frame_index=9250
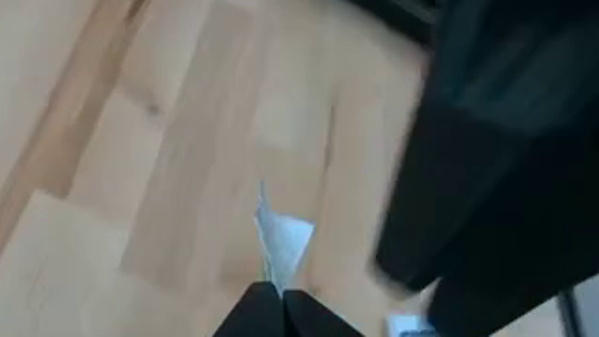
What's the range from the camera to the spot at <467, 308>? 13.3 cm.
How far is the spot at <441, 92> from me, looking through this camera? That's 12.5 cm.
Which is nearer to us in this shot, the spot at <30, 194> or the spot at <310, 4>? The closer one is the spot at <30, 194>.
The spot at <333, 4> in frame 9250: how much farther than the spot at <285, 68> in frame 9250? The spot at <333, 4> in frame 9250 is farther by 8.3 cm.
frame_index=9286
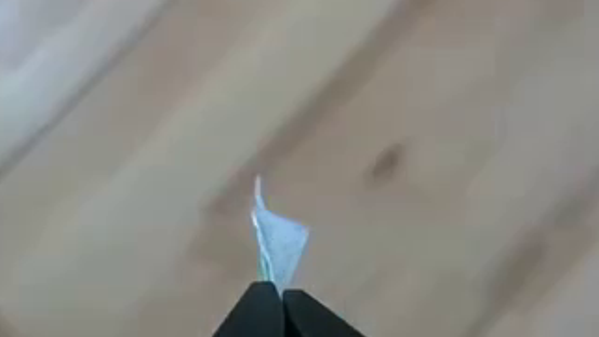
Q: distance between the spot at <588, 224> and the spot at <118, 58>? Roughly 22.5 cm in a straight line.
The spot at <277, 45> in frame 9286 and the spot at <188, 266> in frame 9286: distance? Looks like 11.6 cm.
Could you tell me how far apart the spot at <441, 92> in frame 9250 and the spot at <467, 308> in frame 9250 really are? My estimate is 4.7 cm.
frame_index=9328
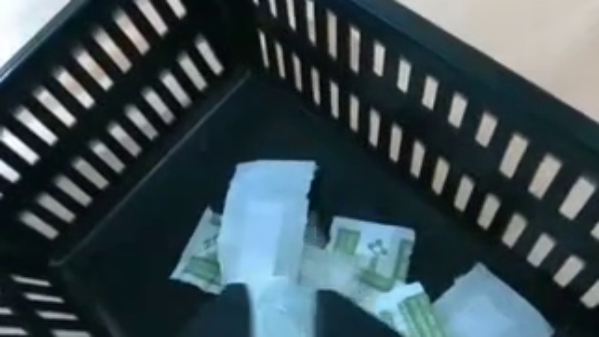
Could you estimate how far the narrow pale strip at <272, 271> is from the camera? 15.1 cm from the camera.
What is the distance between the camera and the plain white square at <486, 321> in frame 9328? It's roughly 14.5 cm from the lens.
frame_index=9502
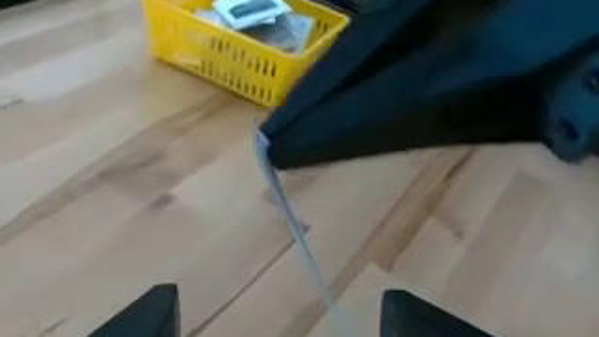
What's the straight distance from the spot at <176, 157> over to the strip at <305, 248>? Roughly 11.6 cm in a straight line.
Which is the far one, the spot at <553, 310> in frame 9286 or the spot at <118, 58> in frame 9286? I'd go with the spot at <118, 58> in frame 9286.
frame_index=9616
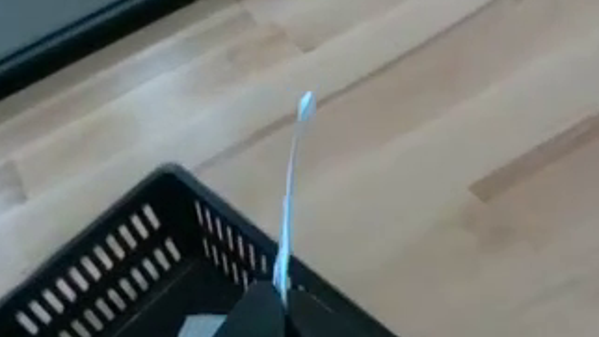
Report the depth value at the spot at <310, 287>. The spot at <310, 287> sits about 21.8 cm away.
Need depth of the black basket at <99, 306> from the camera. Looks like 26.0 cm.
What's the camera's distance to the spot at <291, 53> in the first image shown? Maybe 39.8 cm.
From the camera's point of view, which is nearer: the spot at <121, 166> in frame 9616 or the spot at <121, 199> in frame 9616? The spot at <121, 199> in frame 9616, it seems.
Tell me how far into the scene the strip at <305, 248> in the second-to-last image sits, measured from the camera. 38.1 cm from the camera.
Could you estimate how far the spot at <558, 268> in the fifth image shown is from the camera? Maybe 26.7 cm.
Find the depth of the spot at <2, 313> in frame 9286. The spot at <2, 313> in frame 9286 sits about 24.9 cm away.
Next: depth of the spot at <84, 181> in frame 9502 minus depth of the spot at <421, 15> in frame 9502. The spot at <84, 181> in frame 9502 sits 23.7 cm further back.
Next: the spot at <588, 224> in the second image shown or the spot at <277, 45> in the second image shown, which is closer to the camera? The spot at <588, 224> in the second image shown is closer.
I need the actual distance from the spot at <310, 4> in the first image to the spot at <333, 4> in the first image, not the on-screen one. 2.8 cm
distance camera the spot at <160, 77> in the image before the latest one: 50.4 cm.
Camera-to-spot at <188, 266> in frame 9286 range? The camera is 25.2 cm from the spot at <188, 266> in frame 9286.
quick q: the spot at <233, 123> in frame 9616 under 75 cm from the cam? yes
